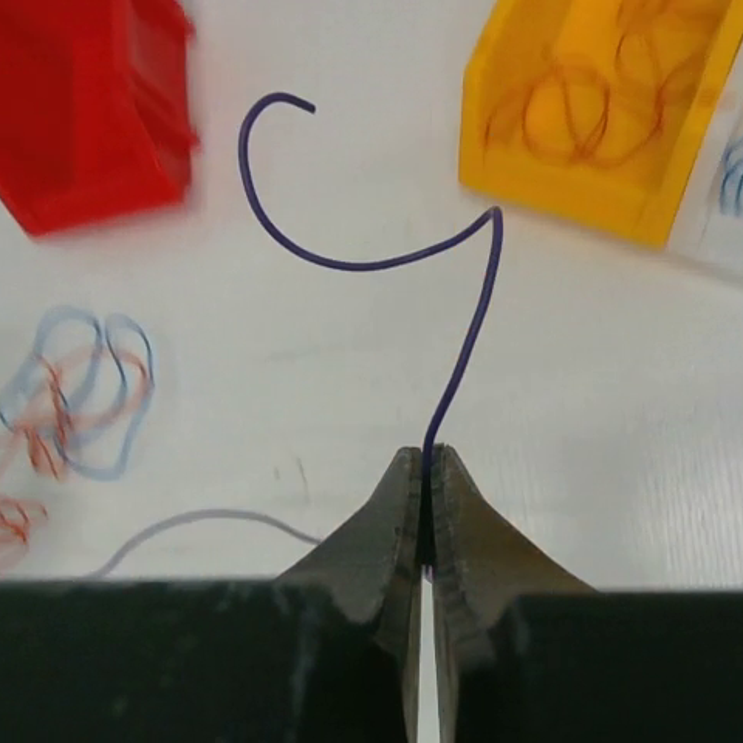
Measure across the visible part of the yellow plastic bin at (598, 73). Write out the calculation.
Real size ≈ 12.1 cm
Opposite edges: (473, 52), (707, 124)
Size in pixels = √((707 - 473)² + (124 - 52)²) = 245 px
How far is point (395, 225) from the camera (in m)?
0.43
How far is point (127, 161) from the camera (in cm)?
48.4
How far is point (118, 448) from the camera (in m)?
0.45
